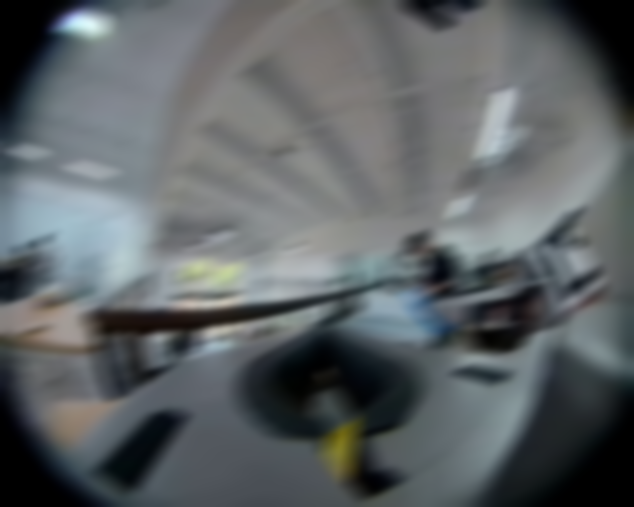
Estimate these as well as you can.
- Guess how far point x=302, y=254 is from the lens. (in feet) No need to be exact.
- About 21 feet.
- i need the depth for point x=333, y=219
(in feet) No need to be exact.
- Estimated at 20 feet.
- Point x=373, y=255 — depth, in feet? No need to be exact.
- Approximately 18 feet.
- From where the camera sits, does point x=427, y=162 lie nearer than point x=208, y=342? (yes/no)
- yes
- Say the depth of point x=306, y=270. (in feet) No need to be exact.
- I'd say 21 feet.
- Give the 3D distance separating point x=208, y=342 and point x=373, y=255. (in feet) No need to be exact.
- Looks like 24 feet.
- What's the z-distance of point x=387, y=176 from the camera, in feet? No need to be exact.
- Roughly 11 feet.
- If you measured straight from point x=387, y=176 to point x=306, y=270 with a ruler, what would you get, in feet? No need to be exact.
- Around 15 feet.
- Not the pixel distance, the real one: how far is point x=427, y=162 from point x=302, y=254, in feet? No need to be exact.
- My estimate is 18 feet.
